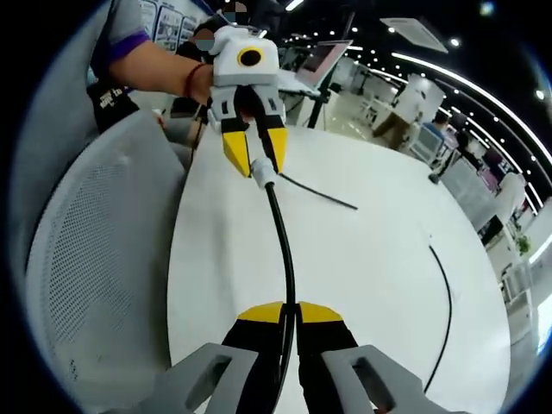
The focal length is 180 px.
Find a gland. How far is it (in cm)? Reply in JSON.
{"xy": [261, 173], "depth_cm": 16.3}
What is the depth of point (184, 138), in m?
0.89
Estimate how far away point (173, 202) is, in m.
0.29
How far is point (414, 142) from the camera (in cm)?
229.2
